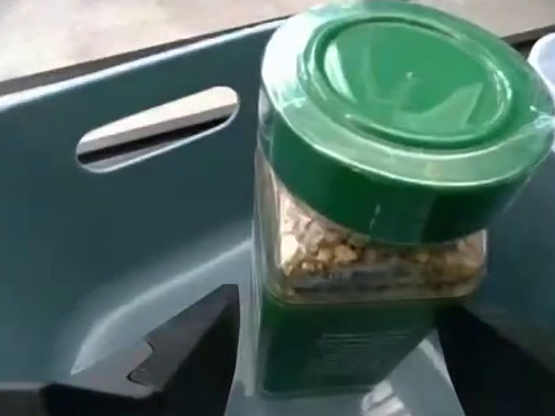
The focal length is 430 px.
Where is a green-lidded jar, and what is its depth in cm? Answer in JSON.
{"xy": [407, 131], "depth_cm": 6.8}
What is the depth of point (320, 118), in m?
0.070
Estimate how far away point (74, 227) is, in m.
0.125
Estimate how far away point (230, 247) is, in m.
0.166
